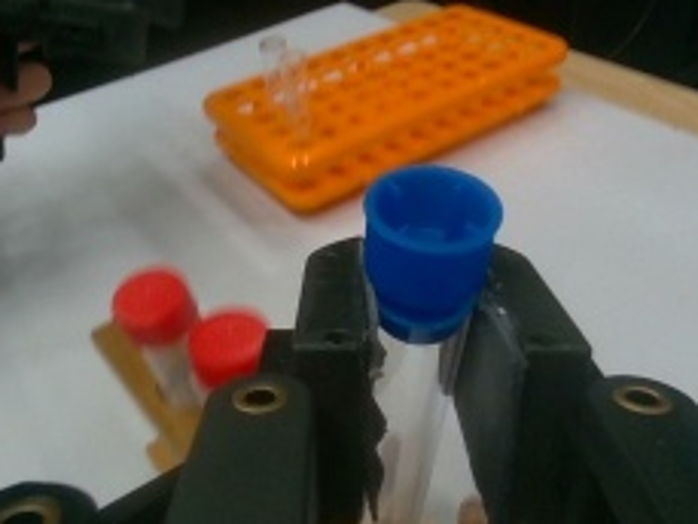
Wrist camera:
Q: the depth at the upright blue-capped tube at 428,297?
A. 17cm
B. 6cm
C. 8cm
D. 12cm
A: C. 8cm
Q: the depth at the spot at 38,403?
A. 7cm
B. 68cm
C. 15cm
D. 32cm
A: D. 32cm
Q: the depth at the spot at 117,239?
A. 88cm
B. 42cm
A: B. 42cm
